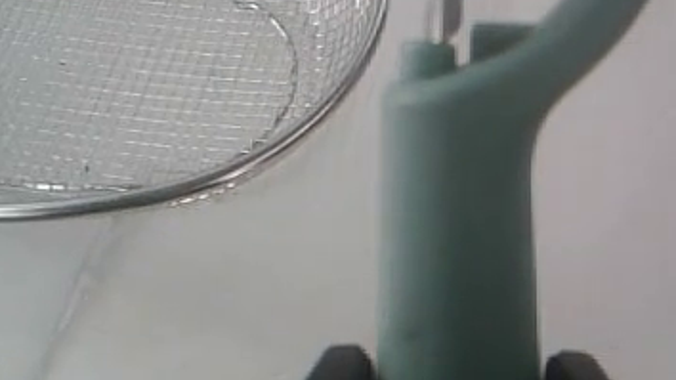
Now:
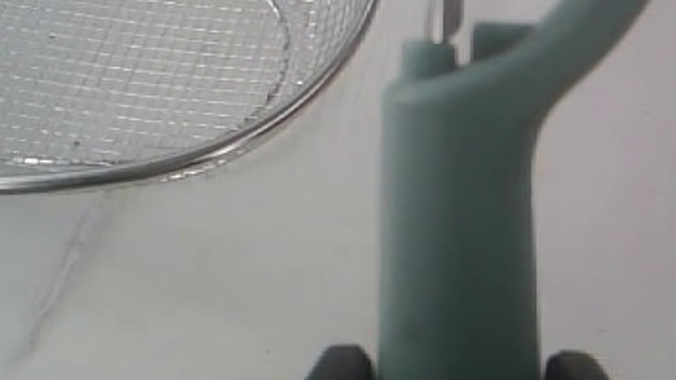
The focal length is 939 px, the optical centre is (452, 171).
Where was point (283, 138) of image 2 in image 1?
[292, 161]
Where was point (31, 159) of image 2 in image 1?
[43, 185]
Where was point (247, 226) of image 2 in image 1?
[256, 249]
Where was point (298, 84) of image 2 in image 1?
[306, 107]
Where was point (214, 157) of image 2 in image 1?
[224, 181]
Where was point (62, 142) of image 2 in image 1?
[73, 168]
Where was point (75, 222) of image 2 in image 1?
[86, 247]
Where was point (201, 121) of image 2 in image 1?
[210, 145]
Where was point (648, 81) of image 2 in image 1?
[655, 98]
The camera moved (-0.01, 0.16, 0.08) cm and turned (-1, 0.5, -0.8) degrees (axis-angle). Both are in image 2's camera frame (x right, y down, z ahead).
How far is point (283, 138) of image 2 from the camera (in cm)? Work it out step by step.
In image 1: (292, 161)
Lens distortion: small
With the camera's turn undone = (292, 161) rotated by (1, -0.5, 0.8) degrees = (284, 142)
Shift in y = 142 - 138 = 4 px, too small to triangulate
Depth by eye ≈ 39.5 cm
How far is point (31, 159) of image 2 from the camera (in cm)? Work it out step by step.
In image 1: (43, 185)
Lens distortion: small
With the camera's turn undone = (43, 185) rotated by (1, -0.5, 0.8) degrees = (33, 163)
Shift in y = 163 - 159 = 4 px, too small to triangulate
Depth by eye ≈ 38.9 cm
